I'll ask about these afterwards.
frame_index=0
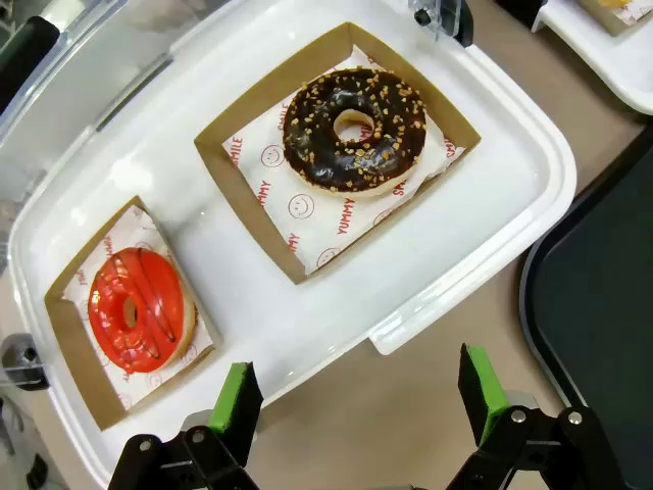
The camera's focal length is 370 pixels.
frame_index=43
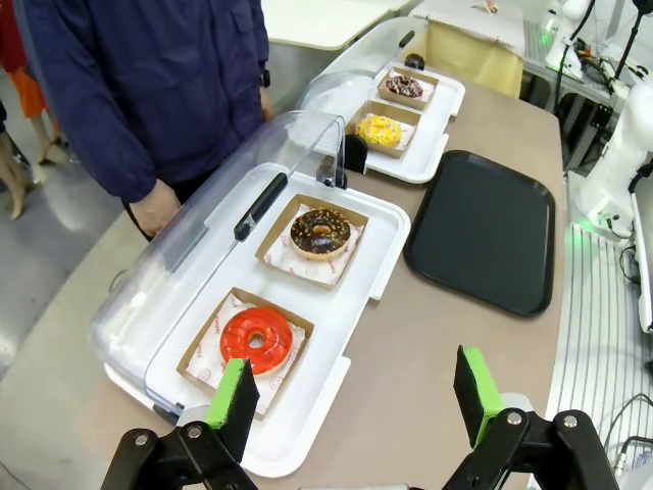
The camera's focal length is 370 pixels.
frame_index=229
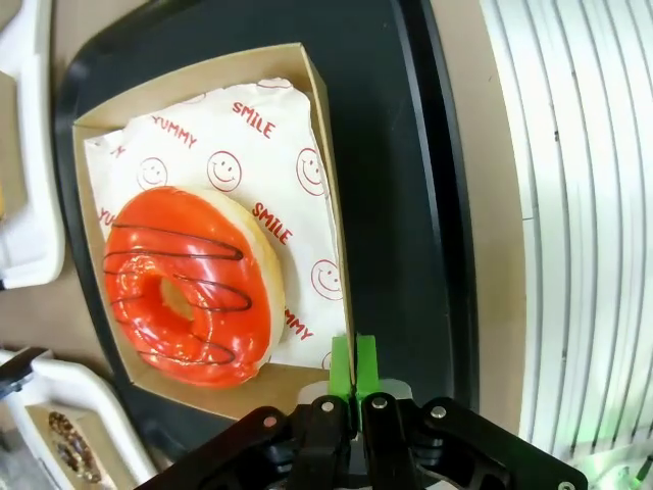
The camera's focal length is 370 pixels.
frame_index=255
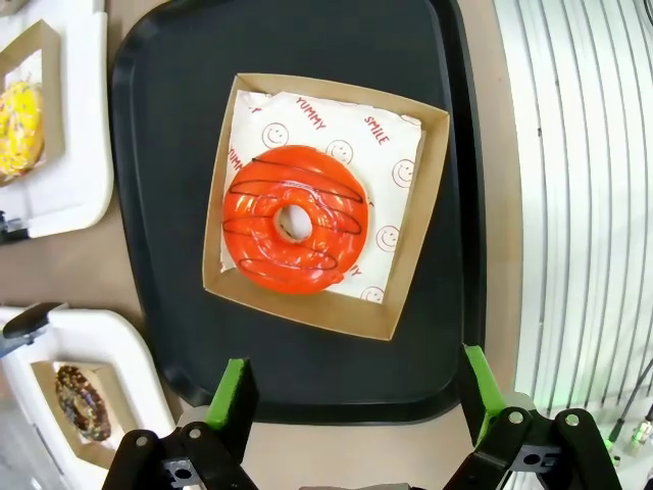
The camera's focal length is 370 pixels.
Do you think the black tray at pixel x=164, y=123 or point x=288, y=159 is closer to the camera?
Point x=288, y=159.
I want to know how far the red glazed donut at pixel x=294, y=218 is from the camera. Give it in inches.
Roughly 9.0 in.
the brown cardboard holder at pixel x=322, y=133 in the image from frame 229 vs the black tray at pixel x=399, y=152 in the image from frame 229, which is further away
The black tray.
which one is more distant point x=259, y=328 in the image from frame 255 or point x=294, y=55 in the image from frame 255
Point x=259, y=328 in the image from frame 255.
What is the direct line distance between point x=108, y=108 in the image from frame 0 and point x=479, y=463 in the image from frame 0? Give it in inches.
Roughly 14.4 in.
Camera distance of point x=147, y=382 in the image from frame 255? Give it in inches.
Roughly 11.4 in.
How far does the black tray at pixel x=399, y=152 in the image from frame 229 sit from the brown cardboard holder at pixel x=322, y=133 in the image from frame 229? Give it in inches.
Roughly 2.8 in.
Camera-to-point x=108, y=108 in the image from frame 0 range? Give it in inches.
Roughly 11.1 in.
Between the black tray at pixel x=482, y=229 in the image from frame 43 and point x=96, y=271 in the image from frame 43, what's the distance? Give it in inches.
Roughly 63.0 in.
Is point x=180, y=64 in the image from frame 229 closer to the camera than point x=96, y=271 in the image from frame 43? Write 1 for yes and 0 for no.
1
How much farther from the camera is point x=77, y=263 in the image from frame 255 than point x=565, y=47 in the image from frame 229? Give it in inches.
3.0 in.
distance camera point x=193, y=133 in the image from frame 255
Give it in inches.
Roughly 10.0 in.
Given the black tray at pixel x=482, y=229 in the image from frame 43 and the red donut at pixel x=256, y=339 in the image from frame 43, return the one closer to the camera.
The red donut.
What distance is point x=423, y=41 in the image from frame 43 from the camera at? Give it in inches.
Roughly 43.6 in.
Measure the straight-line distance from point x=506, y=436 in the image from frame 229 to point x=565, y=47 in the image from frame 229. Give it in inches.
Roughly 11.9 in.
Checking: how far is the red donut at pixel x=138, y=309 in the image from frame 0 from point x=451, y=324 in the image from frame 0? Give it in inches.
Roughly 8.3 in.
